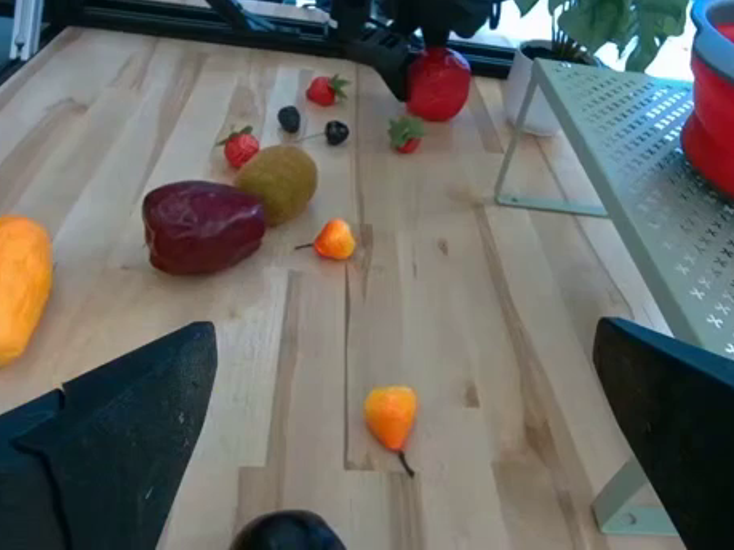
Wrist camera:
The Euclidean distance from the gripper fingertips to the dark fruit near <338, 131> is 448mm.
